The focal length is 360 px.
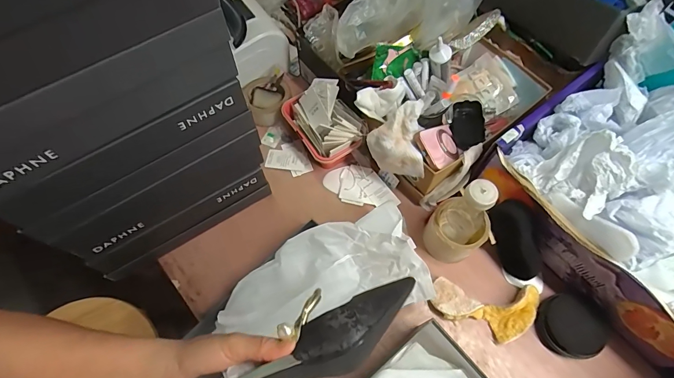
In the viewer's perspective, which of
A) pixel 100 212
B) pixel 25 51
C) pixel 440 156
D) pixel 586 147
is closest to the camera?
pixel 25 51

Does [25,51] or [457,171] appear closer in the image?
[25,51]

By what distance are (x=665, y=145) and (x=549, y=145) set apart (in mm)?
135

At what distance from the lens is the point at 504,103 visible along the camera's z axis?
0.707m

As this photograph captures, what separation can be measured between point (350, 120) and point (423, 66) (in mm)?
159

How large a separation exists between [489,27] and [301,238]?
52.7 centimetres

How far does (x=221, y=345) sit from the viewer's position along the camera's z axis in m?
0.315

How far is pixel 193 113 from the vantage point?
17.21 inches

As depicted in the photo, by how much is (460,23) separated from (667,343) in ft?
1.983

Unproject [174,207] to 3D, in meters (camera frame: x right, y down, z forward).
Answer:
(-0.247, 0.028, 0.548)

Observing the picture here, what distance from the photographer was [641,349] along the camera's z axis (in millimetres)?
538

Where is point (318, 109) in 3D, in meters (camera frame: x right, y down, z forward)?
(-0.035, -0.149, 0.680)

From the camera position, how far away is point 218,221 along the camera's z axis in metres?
0.648

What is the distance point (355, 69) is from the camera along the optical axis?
73.1cm

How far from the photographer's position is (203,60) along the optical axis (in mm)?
389

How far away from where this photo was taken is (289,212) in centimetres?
67.7

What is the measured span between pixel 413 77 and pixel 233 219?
40.7 centimetres

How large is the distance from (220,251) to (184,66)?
0.352m

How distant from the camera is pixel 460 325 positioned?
0.577 meters

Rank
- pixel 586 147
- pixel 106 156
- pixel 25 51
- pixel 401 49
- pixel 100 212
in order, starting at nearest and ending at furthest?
1. pixel 25 51
2. pixel 106 156
3. pixel 100 212
4. pixel 586 147
5. pixel 401 49

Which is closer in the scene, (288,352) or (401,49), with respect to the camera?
(288,352)

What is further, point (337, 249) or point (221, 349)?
point (337, 249)

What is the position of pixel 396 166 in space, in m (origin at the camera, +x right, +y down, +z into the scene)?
(0.100, -0.038, 0.613)
